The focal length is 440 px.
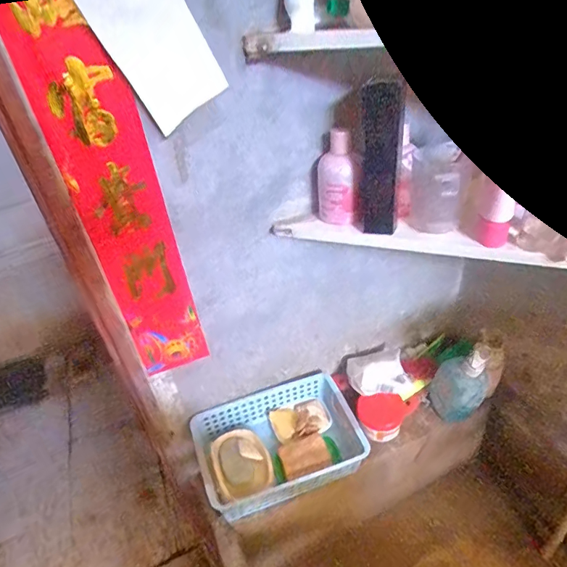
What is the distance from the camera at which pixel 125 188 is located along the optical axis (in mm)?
529

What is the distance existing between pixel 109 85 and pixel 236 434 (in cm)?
56.5

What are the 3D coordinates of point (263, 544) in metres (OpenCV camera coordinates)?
(-0.033, 0.433, 0.728)

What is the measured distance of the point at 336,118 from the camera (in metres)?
0.568

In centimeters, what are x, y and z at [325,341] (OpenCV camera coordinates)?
(7.7, 10.6, 80.7)

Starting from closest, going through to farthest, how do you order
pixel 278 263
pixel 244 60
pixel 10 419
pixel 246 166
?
1. pixel 244 60
2. pixel 246 166
3. pixel 278 263
4. pixel 10 419

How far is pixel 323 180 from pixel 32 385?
1.813 meters

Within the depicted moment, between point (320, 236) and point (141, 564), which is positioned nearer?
point (320, 236)

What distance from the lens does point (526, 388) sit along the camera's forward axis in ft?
2.595

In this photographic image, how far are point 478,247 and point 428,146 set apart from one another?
0.535ft

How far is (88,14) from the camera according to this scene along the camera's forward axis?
16.22 inches

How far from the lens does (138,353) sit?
2.158 feet

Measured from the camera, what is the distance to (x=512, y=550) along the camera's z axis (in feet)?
2.507

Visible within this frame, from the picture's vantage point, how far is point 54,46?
436 mm

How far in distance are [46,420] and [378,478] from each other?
1.402 meters

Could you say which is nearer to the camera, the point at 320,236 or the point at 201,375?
the point at 320,236

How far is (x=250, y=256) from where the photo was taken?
25.38 inches

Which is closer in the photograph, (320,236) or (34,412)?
(320,236)

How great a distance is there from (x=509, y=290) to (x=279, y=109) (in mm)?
531

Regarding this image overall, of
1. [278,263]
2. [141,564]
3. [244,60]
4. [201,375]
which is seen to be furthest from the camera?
[141,564]

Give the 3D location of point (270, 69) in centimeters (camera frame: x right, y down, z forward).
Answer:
(-1.5, -24.9, 50.8)

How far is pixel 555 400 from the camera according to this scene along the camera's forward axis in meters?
0.746

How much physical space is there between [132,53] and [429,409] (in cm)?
74.8
